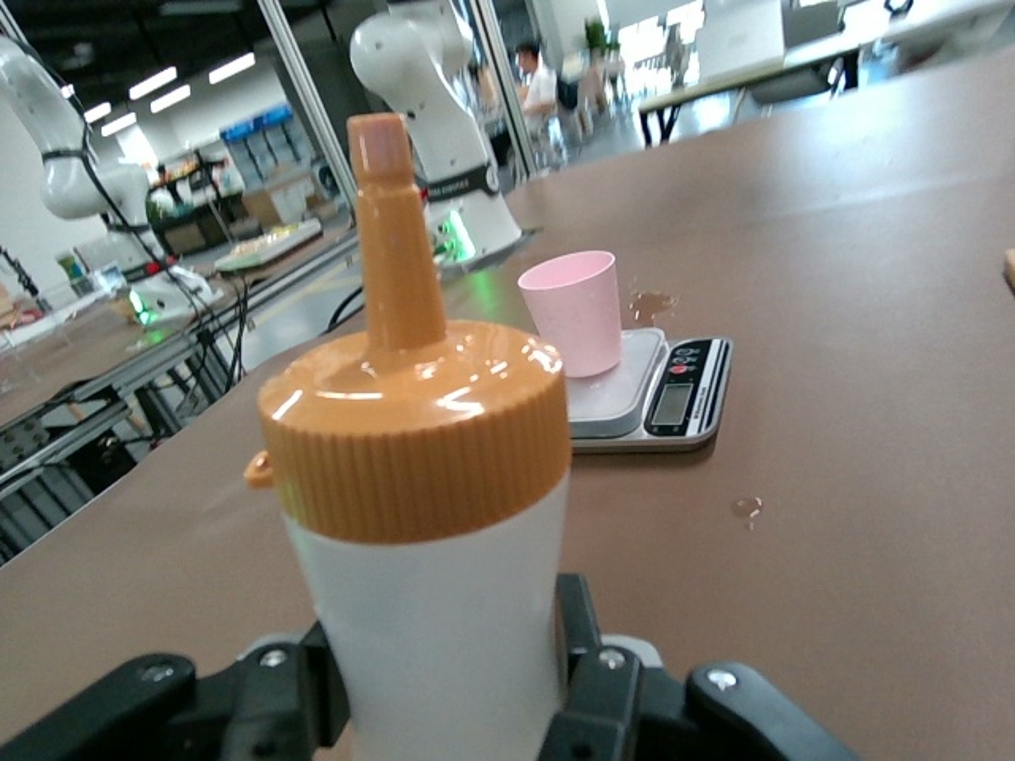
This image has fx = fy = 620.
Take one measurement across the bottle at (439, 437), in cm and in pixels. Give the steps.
Actual size ≈ 4.5 cm
Endpoints: (265, 437), (568, 437)
Apparent size = 568 − 265 = 303 px
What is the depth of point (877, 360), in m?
0.452
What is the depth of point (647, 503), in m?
0.395
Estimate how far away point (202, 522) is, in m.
0.560
